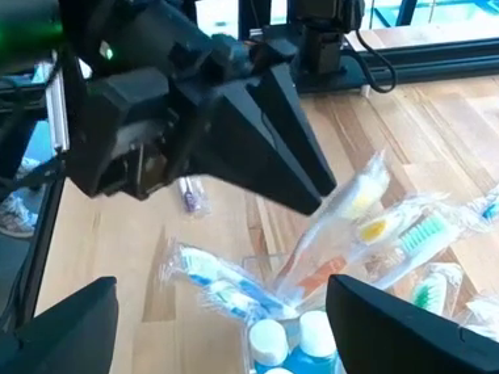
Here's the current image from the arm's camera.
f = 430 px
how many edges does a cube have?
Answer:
a cube has 12 edges.
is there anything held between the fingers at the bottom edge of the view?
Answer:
no, nothing
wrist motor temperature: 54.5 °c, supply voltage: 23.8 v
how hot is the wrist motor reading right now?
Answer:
54.5 °c
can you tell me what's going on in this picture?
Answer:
a black robot arm reaches over a wooden table with plastic-wrapped toothbrushes and small white-capped bottles of blue liquid on it.
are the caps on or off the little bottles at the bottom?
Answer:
on
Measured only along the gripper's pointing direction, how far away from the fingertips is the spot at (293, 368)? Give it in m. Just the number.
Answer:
0.118
